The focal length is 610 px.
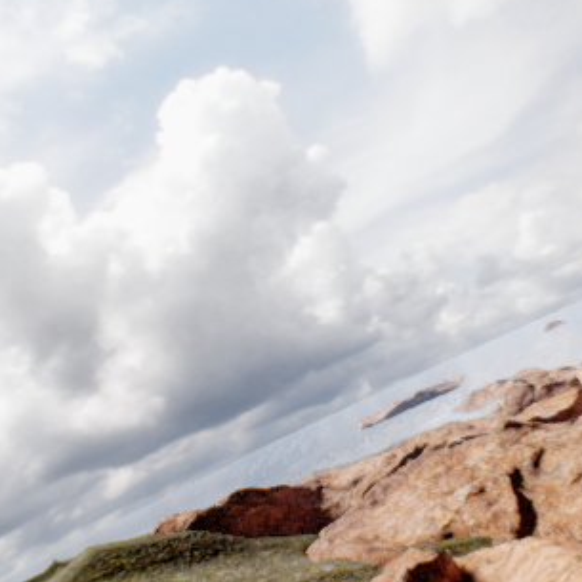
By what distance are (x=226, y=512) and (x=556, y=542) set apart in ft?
164

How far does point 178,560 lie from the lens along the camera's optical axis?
2289 inches

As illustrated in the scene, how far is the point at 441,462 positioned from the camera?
74366 mm

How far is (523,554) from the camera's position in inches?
1308

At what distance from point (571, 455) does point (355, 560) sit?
19.9 metres

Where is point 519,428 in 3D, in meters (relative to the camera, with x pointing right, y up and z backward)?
(27.05, -16.97, -73.10)

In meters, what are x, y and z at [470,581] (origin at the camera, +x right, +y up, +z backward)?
(10.41, -17.27, -35.51)

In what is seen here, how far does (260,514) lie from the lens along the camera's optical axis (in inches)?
3023

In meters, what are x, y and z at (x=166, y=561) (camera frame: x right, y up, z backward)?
(-12.18, -26.76, -57.88)

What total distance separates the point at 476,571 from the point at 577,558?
9.29 m

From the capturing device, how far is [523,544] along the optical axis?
113ft

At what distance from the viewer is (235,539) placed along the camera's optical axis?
207ft

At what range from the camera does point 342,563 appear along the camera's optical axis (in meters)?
45.8

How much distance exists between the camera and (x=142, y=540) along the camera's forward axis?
66.8 m

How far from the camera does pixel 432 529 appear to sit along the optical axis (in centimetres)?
5006

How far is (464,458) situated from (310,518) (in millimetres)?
21302
